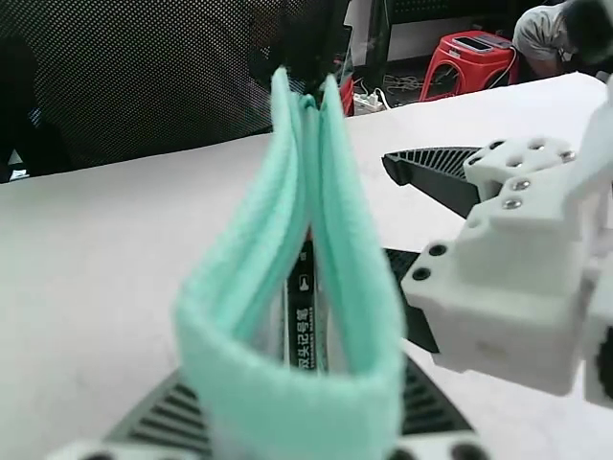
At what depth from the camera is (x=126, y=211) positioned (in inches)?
15.13

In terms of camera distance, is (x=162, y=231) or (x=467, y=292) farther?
(x=162, y=231)

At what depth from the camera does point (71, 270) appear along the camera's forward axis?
334 mm

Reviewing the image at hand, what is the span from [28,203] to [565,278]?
0.433 meters

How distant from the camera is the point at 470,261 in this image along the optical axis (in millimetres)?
141

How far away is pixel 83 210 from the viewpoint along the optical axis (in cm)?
38.9

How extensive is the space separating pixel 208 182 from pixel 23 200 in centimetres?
17.2

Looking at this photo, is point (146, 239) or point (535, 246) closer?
point (535, 246)

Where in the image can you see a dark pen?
[304,321]

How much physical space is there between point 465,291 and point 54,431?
23.4 cm

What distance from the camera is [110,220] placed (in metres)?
0.376

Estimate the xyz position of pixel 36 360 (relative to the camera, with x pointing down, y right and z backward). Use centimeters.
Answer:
(8.0, -17.0, -27.5)

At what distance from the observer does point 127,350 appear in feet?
0.907

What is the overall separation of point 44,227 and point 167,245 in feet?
0.387

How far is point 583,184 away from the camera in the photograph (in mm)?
116

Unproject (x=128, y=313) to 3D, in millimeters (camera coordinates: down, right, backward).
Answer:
(54, -121, -298)

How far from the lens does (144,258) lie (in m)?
0.339

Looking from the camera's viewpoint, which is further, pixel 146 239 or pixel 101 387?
pixel 146 239
